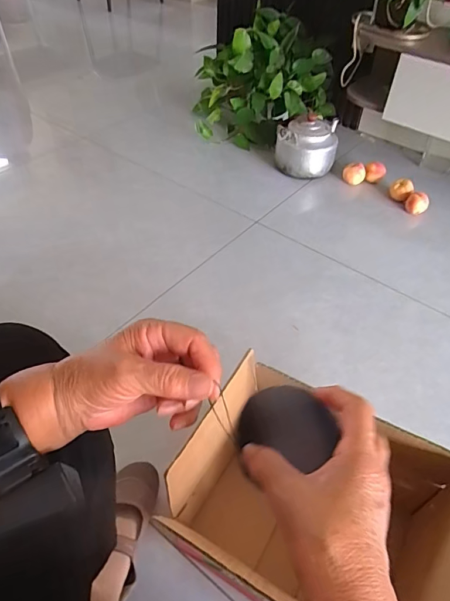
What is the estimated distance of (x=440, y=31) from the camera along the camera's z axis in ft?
4.24

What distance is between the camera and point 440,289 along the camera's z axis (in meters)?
1.13

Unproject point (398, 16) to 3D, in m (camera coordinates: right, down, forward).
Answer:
(0.495, -0.806, 1.217)

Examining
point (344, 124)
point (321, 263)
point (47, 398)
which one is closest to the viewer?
point (47, 398)

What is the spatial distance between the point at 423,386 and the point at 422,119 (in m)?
0.91

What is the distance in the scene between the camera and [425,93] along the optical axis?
126.0 cm

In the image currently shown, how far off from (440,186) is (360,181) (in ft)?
0.96

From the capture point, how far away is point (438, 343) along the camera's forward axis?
0.98m

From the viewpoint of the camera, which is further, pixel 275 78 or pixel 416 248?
pixel 275 78

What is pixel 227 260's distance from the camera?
1.15 meters

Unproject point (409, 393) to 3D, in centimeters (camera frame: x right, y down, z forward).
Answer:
(38.8, 19.5, 87.3)

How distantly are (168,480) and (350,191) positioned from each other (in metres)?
1.19

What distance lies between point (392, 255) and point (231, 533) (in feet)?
2.91

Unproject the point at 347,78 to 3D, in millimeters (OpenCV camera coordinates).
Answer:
(429, -774, 1494)

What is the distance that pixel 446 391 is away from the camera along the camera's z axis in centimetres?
88.2

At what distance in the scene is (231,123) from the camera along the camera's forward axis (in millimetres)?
1665

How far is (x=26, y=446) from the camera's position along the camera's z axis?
0.983ft

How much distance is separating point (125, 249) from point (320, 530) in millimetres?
970

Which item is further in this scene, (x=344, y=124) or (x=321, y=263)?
(x=344, y=124)

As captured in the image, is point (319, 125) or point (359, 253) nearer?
point (359, 253)

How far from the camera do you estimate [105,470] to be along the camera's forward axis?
0.50 meters

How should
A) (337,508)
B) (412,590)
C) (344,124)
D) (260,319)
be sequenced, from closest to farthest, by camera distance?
1. (337,508)
2. (412,590)
3. (260,319)
4. (344,124)

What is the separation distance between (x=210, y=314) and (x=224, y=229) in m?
0.34
